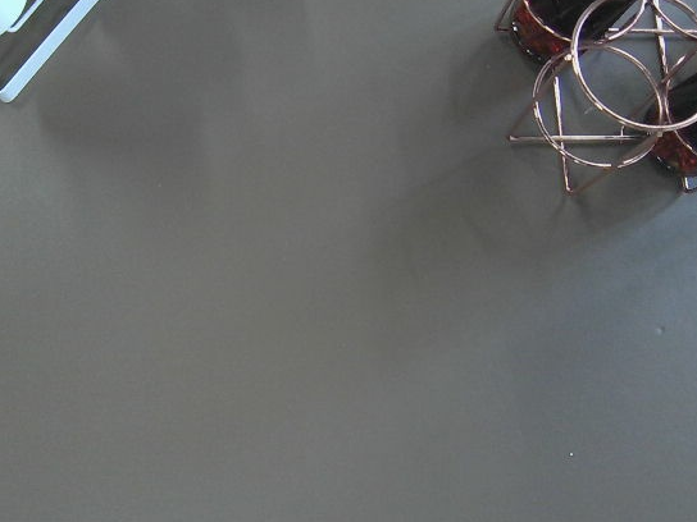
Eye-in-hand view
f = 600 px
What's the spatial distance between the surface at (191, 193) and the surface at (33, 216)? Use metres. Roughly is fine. 0.11 m
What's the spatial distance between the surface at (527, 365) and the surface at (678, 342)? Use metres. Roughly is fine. 0.11 m
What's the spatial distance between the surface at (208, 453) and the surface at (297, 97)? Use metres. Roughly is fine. 0.26 m
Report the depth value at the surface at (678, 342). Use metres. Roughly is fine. 0.42 m
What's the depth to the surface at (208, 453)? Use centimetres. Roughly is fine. 38 cm
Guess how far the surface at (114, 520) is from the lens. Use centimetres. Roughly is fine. 37 cm
